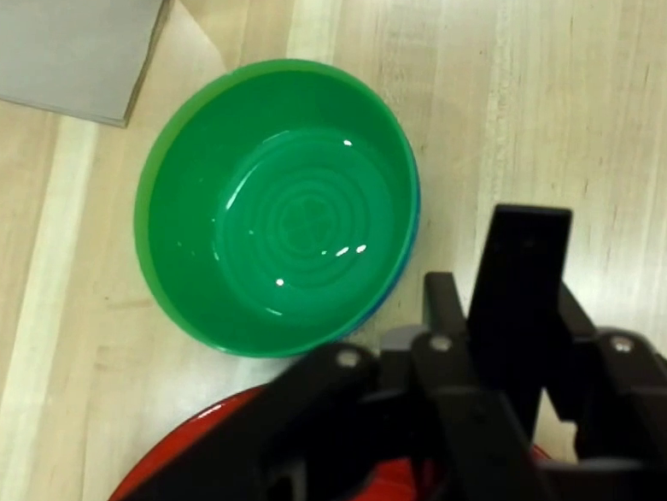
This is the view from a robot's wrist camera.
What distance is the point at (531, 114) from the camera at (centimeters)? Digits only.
27.8
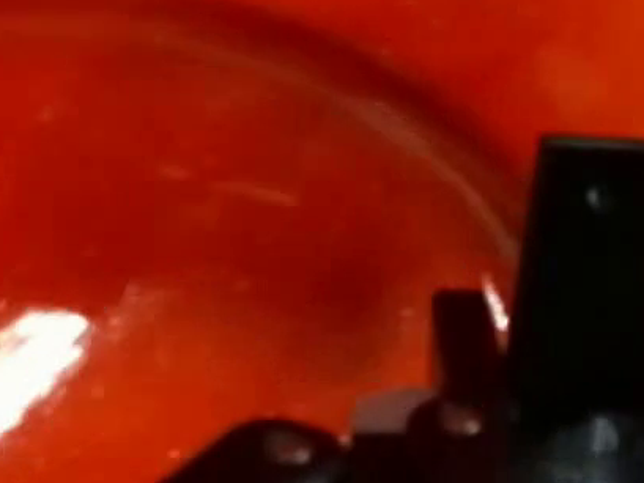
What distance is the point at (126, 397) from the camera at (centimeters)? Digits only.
17.1
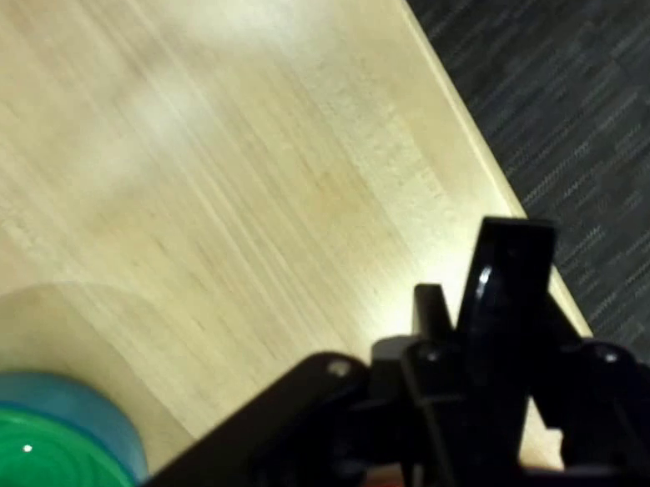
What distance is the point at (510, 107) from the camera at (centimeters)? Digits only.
122.6
